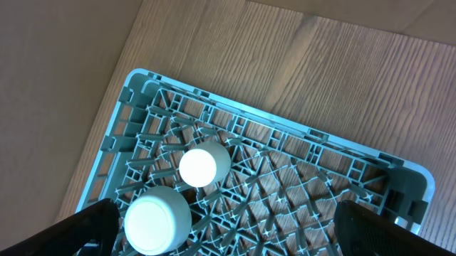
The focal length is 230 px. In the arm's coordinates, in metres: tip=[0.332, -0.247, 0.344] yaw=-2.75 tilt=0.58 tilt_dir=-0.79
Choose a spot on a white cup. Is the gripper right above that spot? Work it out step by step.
White cup: pixel (157, 220)
Where the gripper would land: (271, 164)
Gap right in the image ≈ -0.181 m
Gap up in the image ≈ -0.091 m
Image right, in the arm's axes = (cos(yaw), sin(yaw)) = (cos(-2.75), sin(-2.75)) = (-0.924, -0.382)
Image up, in the arm's axes = (-sin(yaw), cos(yaw)) = (0.382, -0.924)
Move = gap right × image right + gap up × image up = -0.181 × (-0.924, -0.382) + (-0.091) × (0.382, -0.924) = (0.132, 0.153) m
Goal = tip + move = (0.332, -0.247) + (0.132, 0.153) = (0.464, -0.094) m
Distance to move = √(0.132² + 0.153²) = 0.202 m
Lined up (within 0.02 m)? 0.202 ≥ 0.02, so no
